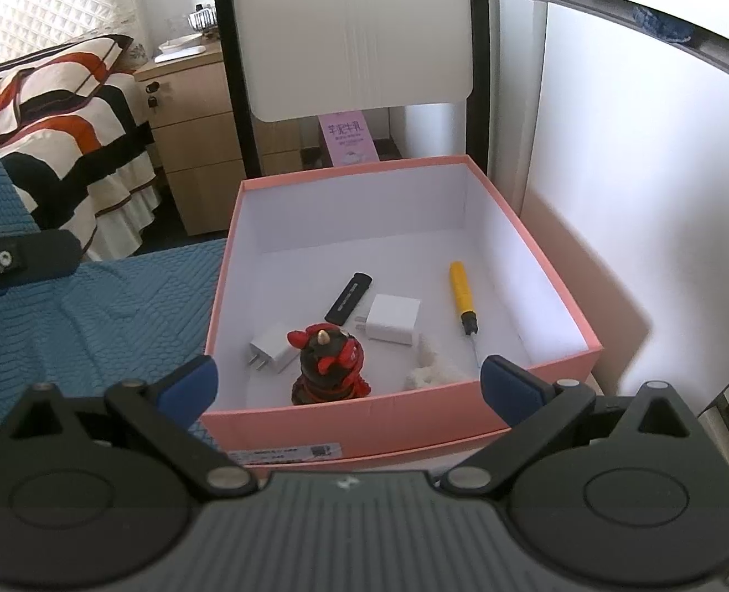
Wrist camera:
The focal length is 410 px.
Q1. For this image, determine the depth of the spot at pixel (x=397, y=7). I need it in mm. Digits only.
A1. 403

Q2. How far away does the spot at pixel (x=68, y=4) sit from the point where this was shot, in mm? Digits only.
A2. 809

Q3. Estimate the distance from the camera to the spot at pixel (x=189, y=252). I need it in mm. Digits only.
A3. 580

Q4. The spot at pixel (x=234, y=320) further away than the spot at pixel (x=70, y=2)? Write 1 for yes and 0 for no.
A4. 0

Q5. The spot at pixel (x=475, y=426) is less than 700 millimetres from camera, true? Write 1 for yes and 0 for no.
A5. 1

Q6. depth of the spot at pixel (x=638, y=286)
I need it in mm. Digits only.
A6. 316

